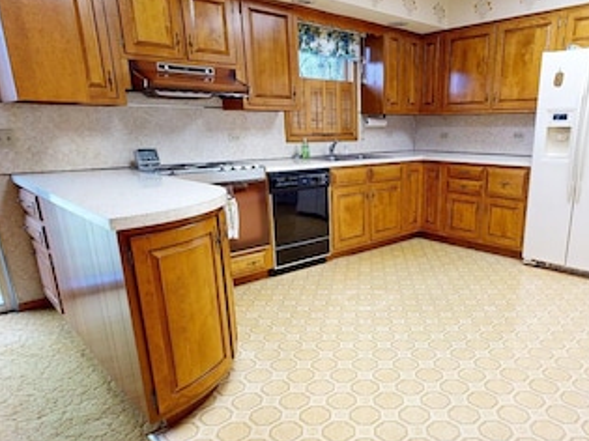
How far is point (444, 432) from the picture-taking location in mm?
1645

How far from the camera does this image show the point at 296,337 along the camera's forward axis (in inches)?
101

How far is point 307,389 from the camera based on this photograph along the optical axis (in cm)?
204

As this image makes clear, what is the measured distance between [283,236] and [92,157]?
1.47 metres

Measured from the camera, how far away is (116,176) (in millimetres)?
2911

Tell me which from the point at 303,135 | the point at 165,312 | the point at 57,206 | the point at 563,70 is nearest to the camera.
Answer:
the point at 165,312

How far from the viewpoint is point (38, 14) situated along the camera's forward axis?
2.69 metres

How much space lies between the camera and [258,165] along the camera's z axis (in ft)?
11.7

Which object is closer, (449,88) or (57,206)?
(57,206)

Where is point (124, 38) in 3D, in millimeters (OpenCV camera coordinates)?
(-1058, -1183, 3099)

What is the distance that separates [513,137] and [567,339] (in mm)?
2681

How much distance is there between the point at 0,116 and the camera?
309 cm

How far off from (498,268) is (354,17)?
2.73 meters

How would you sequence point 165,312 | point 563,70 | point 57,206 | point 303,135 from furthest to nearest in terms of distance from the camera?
point 303,135
point 563,70
point 57,206
point 165,312

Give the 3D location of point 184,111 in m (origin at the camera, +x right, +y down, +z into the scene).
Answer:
(-0.82, -0.86, 3.66)

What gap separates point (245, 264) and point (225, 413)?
5.32ft

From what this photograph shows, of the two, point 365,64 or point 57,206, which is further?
point 365,64

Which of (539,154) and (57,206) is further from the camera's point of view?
(539,154)

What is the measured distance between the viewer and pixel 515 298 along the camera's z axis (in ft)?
9.41

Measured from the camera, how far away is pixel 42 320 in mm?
3161

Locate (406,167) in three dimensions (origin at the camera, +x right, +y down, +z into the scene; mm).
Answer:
(1198, -549, 4288)

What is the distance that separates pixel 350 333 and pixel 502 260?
202cm

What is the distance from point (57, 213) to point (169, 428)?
1.21 metres
